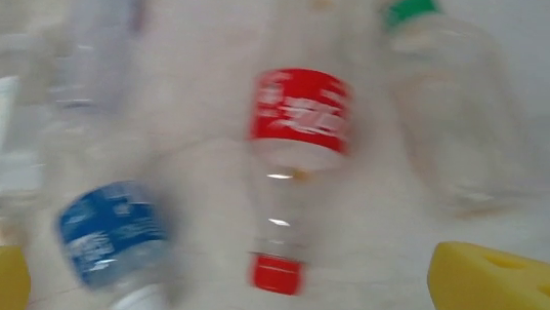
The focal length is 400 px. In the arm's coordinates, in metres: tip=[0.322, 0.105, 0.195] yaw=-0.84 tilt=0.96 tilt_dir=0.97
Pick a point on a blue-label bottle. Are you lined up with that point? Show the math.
Blue-label bottle: pixel (113, 240)
Spot straight below the gripper: (322, 295)
Error right in the image ≈ -0.115 m
Error up in the image ≈ 0.031 m
Image right, in the arm's axes = (cos(yaw), sin(yaw)) = (cos(-0.84), sin(-0.84)) = (0.667, -0.745)
Image up, in the arm's axes = (-sin(yaw), cos(yaw)) = (0.745, 0.667)
Move = error right × image right + error up × image up = -0.115 × (0.667, -0.745) + 0.031 × (0.745, 0.667) = (-0.054, 0.106) m
Target = tip + move = (0.322, 0.105) + (-0.054, 0.106) = (0.268, 0.211) m
Distance to move = √((-0.054)² + 0.106²) = 0.119 m
Lined up (within 0.02 m)? 0.119 ≥ 0.02, so no
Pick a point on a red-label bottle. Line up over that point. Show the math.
Red-label bottle: pixel (297, 163)
Spot straight below the gripper: (322, 295)
Error right in the image ≈ -0.001 m
Error up in the image ≈ 0.069 m
Image right, in the arm's axes = (cos(yaw), sin(yaw)) = (cos(-0.84), sin(-0.84)) = (0.667, -0.745)
Image up, in the arm's axes = (-sin(yaw), cos(yaw)) = (0.745, 0.667)
Move = error right × image right + error up × image up = -0.001 × (0.667, -0.745) + 0.069 × (0.745, 0.667) = (0.051, 0.047) m
Target = tip + move = (0.322, 0.105) + (0.051, 0.047) = (0.373, 0.152) m
Distance to move = √(0.051² + 0.047²) = 0.069 m
Lined up before moving (within 0.02 m)? 0.069 ≥ 0.02, so no
